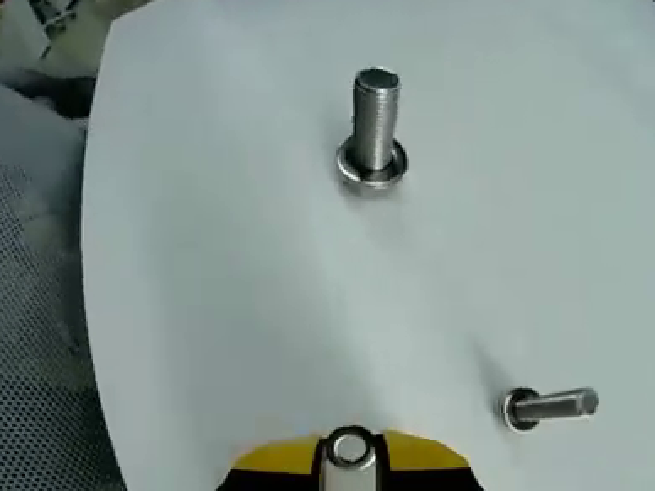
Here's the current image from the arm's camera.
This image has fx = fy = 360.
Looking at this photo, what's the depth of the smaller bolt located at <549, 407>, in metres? I'd estimate 0.10 m.
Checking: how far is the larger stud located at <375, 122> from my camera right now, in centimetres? Roughly 15 cm.
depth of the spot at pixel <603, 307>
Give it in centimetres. About 15 cm.
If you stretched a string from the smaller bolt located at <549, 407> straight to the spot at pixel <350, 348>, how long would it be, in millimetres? Approximately 90 mm.
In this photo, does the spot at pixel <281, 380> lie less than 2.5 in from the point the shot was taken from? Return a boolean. false
